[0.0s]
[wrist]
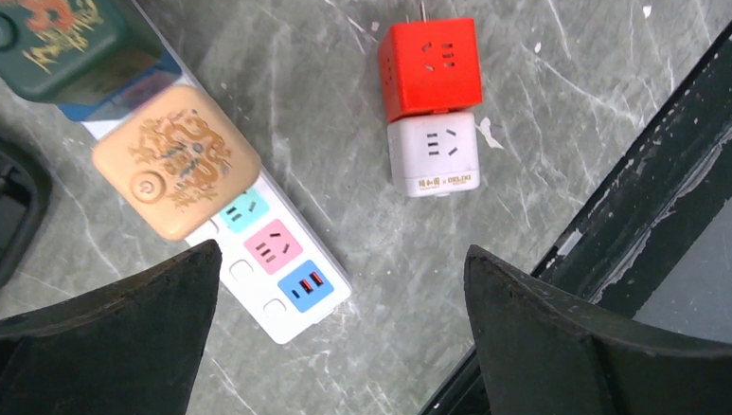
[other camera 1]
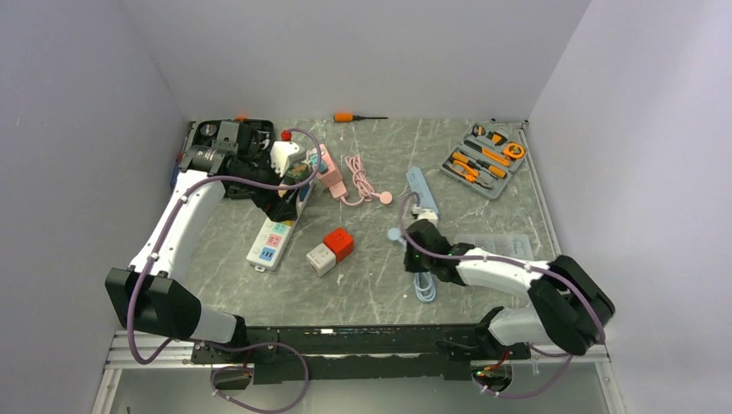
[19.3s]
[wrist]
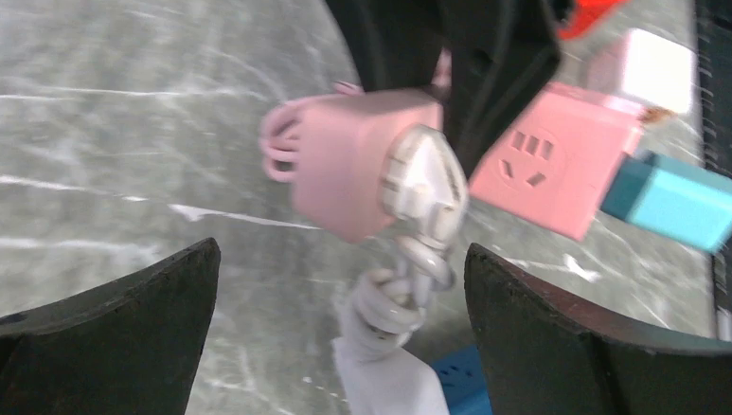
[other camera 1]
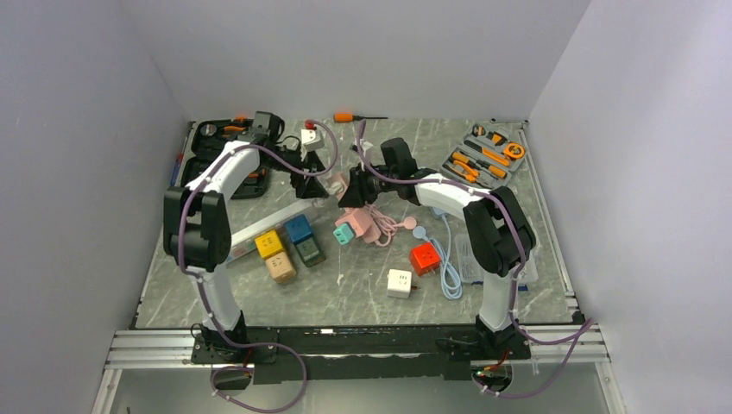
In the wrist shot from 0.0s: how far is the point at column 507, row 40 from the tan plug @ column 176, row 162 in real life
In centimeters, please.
Roughly 28.9 centimeters.
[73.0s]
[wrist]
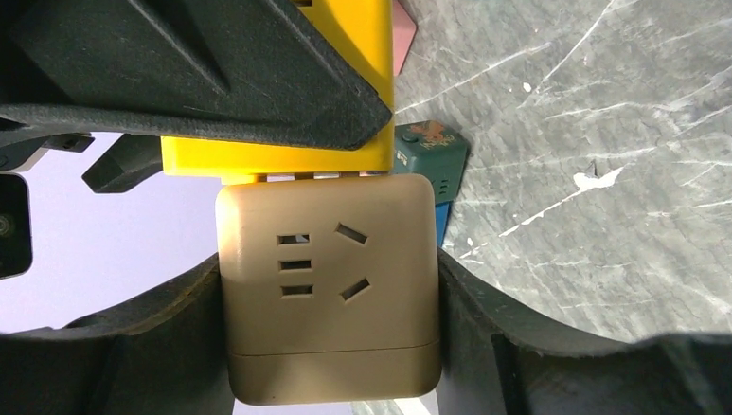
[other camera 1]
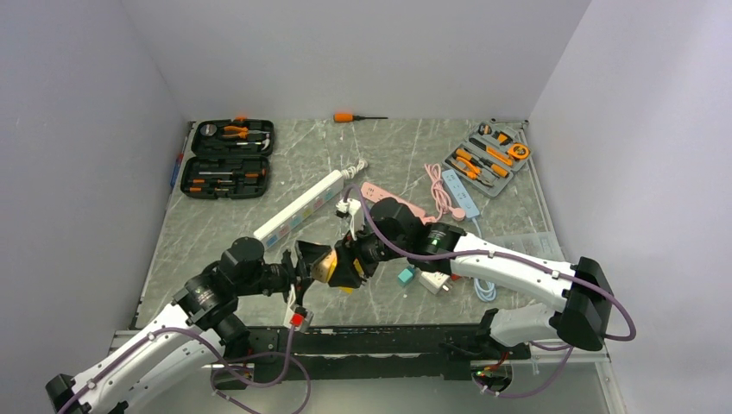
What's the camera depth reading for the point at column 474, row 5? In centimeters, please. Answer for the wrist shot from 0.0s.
I'd estimate 33.4 centimeters.
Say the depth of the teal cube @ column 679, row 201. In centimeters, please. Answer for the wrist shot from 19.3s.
The teal cube @ column 679, row 201 sits about 16.7 centimeters away.
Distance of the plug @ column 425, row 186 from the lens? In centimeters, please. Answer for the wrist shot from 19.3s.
The plug @ column 425, row 186 sits about 13.3 centimeters away.
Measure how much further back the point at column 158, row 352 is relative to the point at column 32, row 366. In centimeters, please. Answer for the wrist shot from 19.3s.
It's 4.0 centimeters deeper.
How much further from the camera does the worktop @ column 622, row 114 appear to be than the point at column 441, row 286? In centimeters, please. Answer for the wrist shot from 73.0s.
Roughly 12.3 centimeters farther from the camera.
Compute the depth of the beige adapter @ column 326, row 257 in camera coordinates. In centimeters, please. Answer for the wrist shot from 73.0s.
Estimated at 10.0 centimeters.
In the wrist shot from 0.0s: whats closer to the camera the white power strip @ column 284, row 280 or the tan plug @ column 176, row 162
Closer: the tan plug
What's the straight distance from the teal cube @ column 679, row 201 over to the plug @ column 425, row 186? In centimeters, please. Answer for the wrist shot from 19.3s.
Somewhere around 11.4 centimeters.
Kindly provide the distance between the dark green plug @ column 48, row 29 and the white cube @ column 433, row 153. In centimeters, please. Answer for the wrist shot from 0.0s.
Around 22.4 centimeters, point to point.
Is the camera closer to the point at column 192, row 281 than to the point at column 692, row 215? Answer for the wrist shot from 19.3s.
yes
